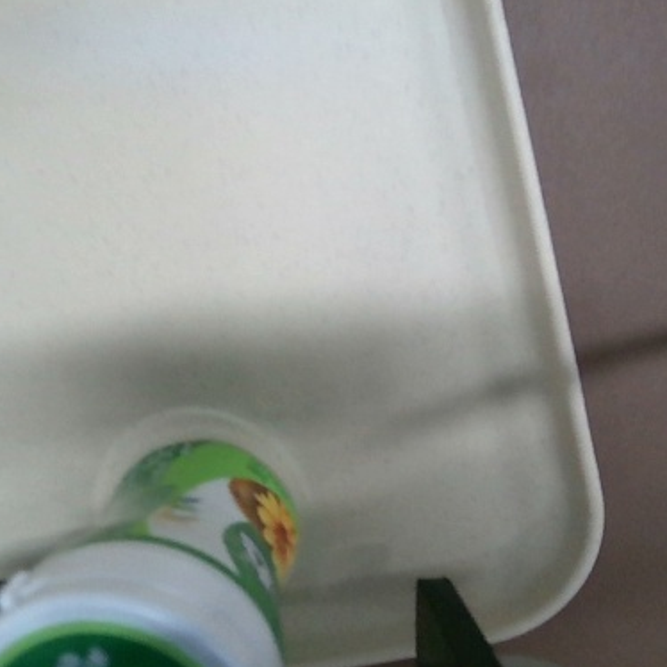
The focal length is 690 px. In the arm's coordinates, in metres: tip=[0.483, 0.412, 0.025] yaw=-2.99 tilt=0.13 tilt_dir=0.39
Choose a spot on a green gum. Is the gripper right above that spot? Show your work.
Green gum: at (132, 653)
Going straight down, the gripper lands at: (244, 527)
Offset right in the picture: about 0.000 m
Offset up in the picture: about 0.020 m (measured in the arm's xy plane; from this camera angle, the point appears below the landing spot)
Picture right, in the arm's axes = (cos(yaw), sin(yaw)) = (cos(-2.99), sin(-2.99)) = (-0.989, -0.151)
Picture up, in the arm's axes = (-sin(yaw), cos(yaw)) = (0.151, -0.989)
Move = offset right * picture right + offset up * picture up = 0.000 * (-0.989, -0.151) + 0.020 * (0.151, -0.989) = (0.003, -0.020) m
Goal = tip + move = (0.483, 0.412) + (0.003, -0.020) = (0.486, 0.392) m
Length of the move = sqrt(0.003^2 + (-0.020)^2) = 0.02022 m
Lined up (within 0.02 m)? 0.02022 >= 0.02, so no
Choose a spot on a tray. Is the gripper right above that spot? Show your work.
Tray: at (222, 189)
Going straight down, the gripper lands at: (244, 527)
Offset right in the picture: about -0.003 m
Offset up in the picture: about 0.089 m
Picture right, in the arm's axes = (cos(yaw), sin(yaw)) = (cos(-2.99), sin(-2.99)) = (-0.989, -0.151)
Picture up, in the arm's axes = (-sin(yaw), cos(yaw)) = (0.151, -0.989)
Move = offset right * picture right + offset up * picture up = -0.003 * (-0.989, -0.151) + 0.089 * (0.151, -0.989) = (0.016, -0.088) m
Goal = tip + move = (0.483, 0.412) + (0.016, -0.088) = (0.499, 0.324) m
Length of the move = sqrt(0.016^2 + (-0.088)^2) = 0.089 m
Lined up (within 0.02 m)? 0.089 >= 0.02, so no
